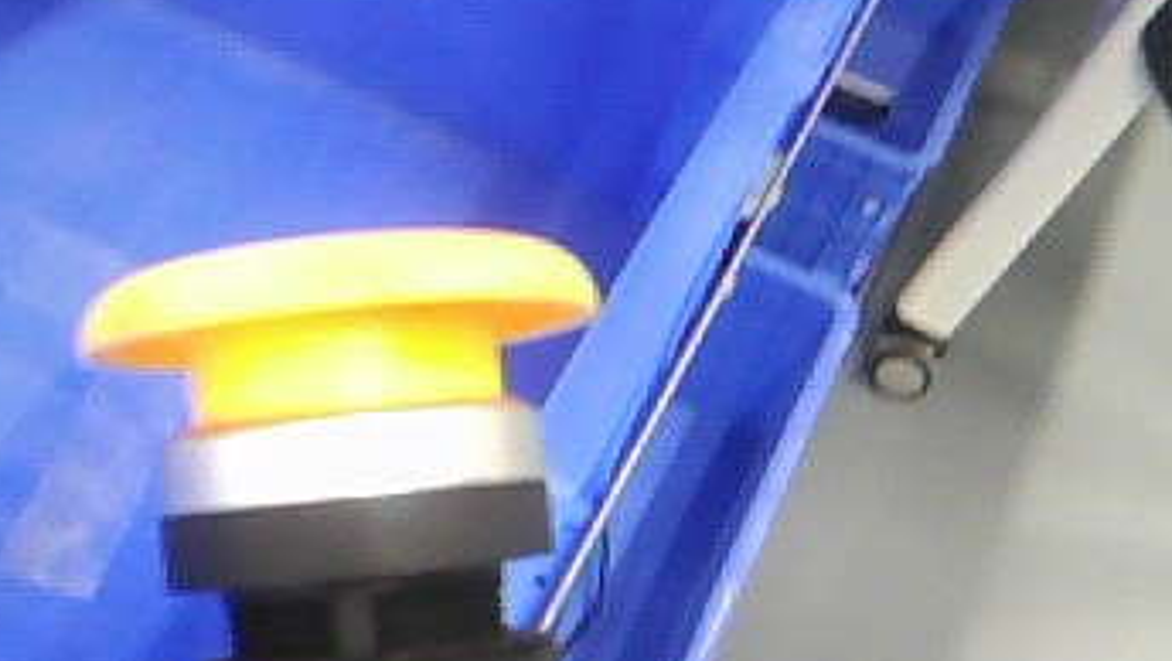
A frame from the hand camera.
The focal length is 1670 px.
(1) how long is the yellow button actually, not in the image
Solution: Best guess, 1.4 in.
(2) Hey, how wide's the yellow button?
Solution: 0.4 in
